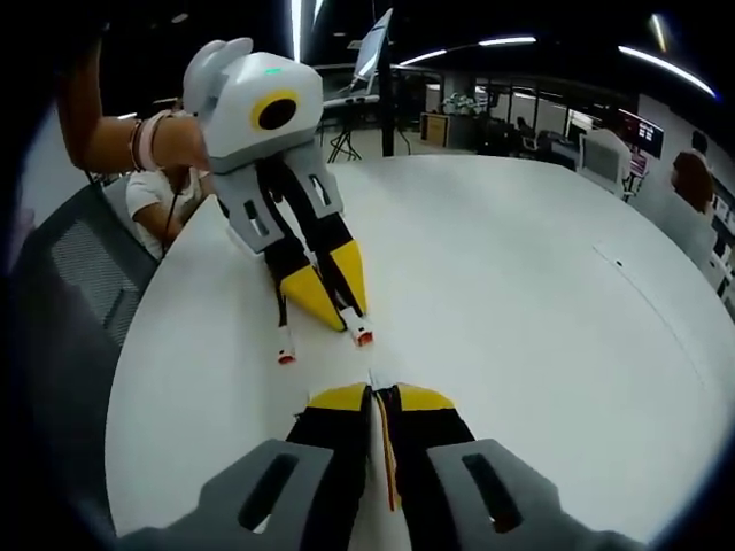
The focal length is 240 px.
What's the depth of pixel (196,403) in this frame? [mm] Depth: 111 mm.
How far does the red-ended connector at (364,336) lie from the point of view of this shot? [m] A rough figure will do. Looks like 0.15 m.
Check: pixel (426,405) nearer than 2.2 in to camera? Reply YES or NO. NO.
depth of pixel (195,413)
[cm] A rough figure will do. That's 11 cm.
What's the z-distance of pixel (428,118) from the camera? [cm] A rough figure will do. About 375 cm from the camera.
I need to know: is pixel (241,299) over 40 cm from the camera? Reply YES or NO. NO.
